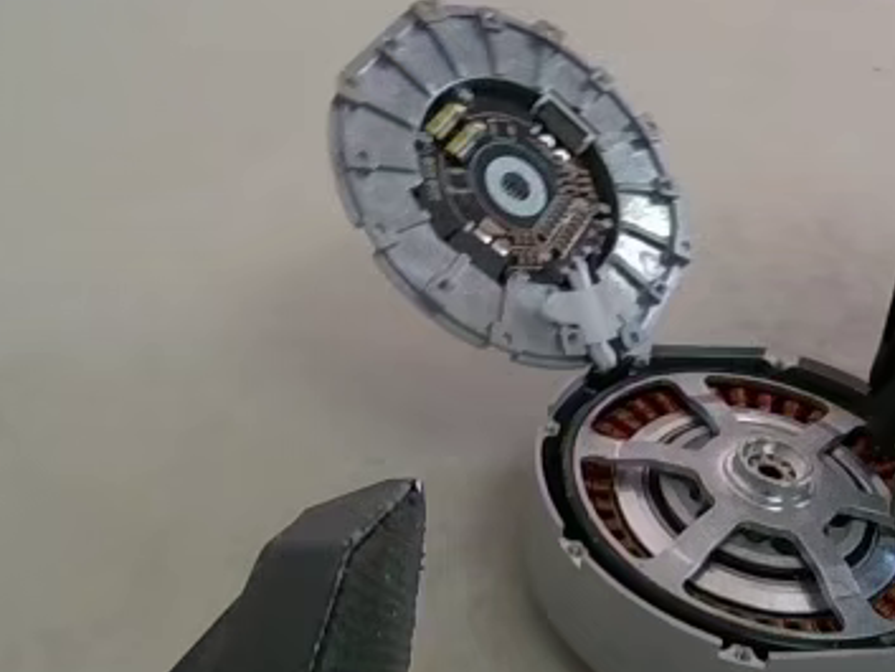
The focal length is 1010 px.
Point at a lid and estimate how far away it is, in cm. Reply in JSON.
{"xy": [505, 186], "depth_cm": 22.5}
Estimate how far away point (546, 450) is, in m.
0.213
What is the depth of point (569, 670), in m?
0.209
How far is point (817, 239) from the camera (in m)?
0.374
